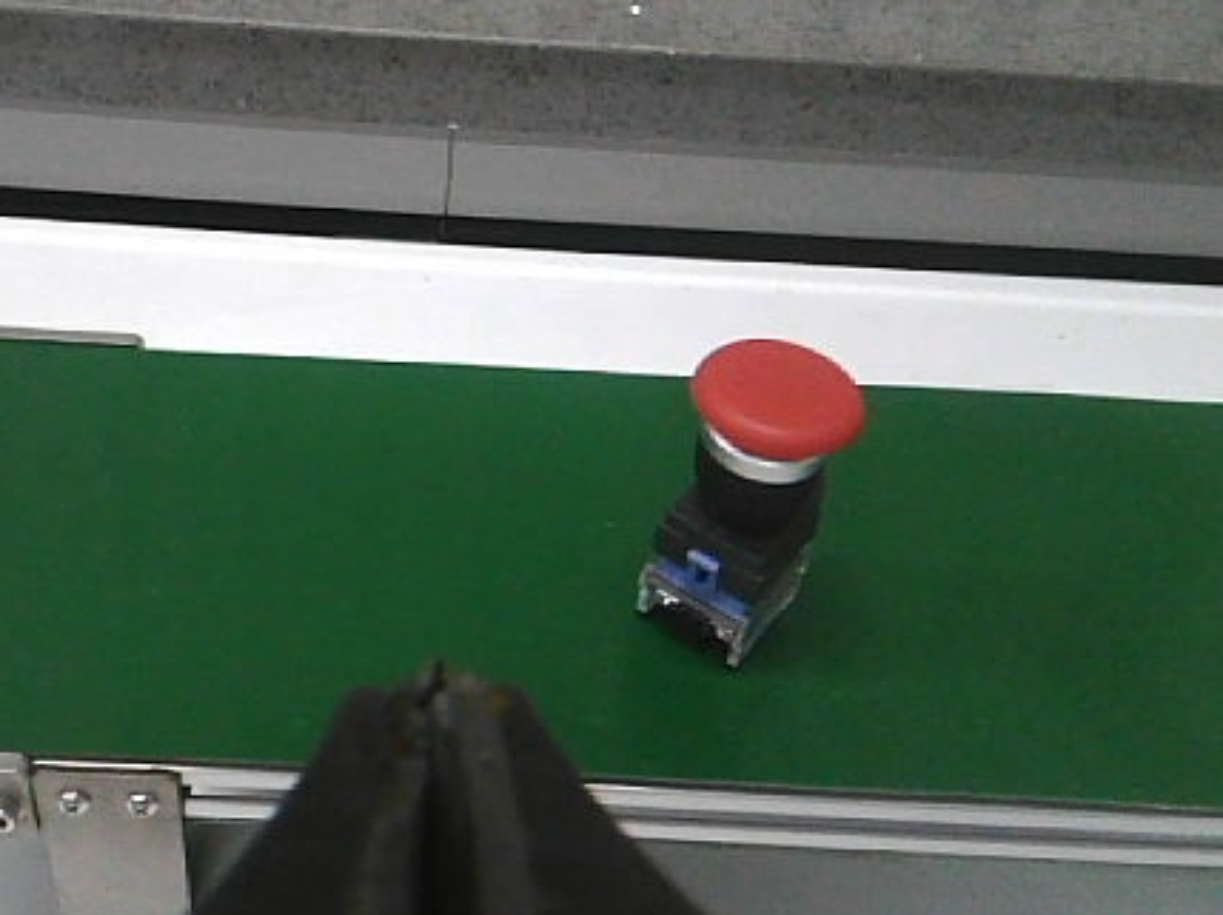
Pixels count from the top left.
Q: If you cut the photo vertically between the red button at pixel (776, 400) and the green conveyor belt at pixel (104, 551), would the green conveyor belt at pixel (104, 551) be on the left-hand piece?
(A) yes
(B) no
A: (A)
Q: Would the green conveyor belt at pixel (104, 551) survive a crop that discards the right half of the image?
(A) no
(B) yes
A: (B)
